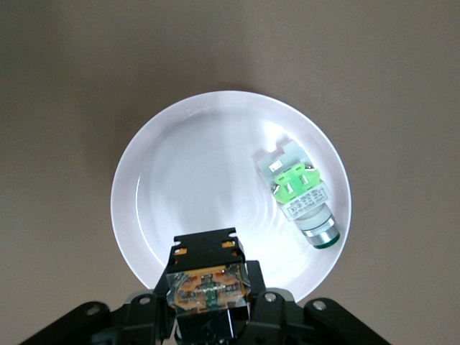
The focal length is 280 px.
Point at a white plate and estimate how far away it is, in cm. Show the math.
Location: (187, 179)
Opposite edges: (113, 183), (350, 202)
Size in the image = √((350 - 113)² + (202 - 183)²) = 238 px
Real size ≈ 17.9 cm
Depth = focal length · real size / size in the image = 280 · 17.9 / 238 = 21.1 cm
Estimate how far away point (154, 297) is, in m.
0.12
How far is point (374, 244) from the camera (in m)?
0.24
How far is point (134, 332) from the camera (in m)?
0.09
